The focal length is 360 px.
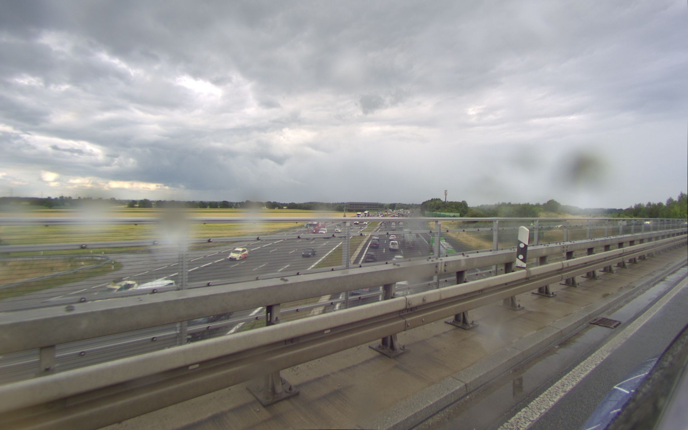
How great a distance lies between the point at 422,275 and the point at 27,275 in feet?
164

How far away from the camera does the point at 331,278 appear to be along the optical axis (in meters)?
39.9

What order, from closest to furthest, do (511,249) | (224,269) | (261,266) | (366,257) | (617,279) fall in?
(511,249)
(617,279)
(224,269)
(261,266)
(366,257)

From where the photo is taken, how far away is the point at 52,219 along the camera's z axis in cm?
260

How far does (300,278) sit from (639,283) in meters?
35.7

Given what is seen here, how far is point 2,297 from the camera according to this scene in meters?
32.7

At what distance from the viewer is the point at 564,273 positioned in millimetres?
5765

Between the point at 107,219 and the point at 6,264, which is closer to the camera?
the point at 107,219

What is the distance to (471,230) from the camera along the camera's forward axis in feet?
20.9

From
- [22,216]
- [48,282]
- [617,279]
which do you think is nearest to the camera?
[22,216]

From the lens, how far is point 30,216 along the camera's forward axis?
2530 mm

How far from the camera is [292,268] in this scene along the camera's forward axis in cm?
5172

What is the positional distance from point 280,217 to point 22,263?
6386 cm

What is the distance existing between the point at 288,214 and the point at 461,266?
52530 mm

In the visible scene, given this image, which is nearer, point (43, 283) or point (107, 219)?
point (107, 219)

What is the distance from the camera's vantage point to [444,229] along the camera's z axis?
19.3ft

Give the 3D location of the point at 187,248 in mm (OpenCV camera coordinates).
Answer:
(-1397, 335, 3269)

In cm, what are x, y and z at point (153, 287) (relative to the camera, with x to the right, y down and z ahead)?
(-1578, 626, 3022)

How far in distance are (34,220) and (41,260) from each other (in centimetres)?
6560

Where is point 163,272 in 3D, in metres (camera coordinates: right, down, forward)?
(-22.12, 7.49, 44.71)

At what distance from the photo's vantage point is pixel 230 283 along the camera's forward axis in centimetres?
4116

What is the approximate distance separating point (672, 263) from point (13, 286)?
171 ft
